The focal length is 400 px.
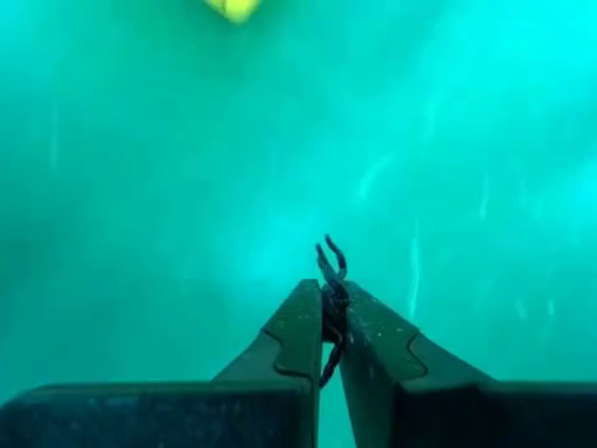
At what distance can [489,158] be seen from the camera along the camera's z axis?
23.2cm

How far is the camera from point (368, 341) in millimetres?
71

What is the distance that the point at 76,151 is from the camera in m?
0.155

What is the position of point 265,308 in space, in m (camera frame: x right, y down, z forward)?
(-0.014, 0.036, 0.173)

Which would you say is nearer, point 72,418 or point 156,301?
point 72,418

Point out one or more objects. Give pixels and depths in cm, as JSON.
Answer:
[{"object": "tiny black spider trinket", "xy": [335, 285], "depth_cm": 10.2}]

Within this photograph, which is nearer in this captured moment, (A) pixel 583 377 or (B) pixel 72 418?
(B) pixel 72 418

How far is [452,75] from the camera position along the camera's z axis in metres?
0.232

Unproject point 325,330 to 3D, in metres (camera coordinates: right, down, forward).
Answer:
(0.006, 0.023, 0.089)

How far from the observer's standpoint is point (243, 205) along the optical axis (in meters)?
0.176

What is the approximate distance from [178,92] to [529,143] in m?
0.206

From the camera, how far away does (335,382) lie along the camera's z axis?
17.9 cm

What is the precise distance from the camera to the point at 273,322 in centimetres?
7.9

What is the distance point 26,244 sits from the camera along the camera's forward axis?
14.4 centimetres

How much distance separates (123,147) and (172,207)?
1.21 inches

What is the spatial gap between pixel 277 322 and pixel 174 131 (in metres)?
0.119

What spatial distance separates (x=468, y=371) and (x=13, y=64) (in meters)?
0.183
